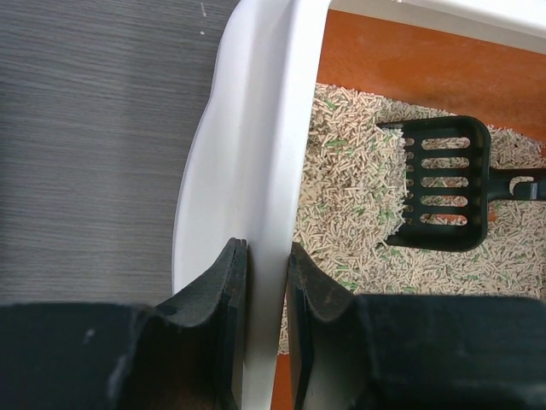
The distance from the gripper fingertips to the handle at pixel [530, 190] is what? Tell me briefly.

About 205 mm from the handle at pixel [530, 190].

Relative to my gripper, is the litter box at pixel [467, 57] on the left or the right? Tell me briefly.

My answer: right.

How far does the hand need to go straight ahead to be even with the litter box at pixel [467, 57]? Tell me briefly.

Approx. 110 mm.

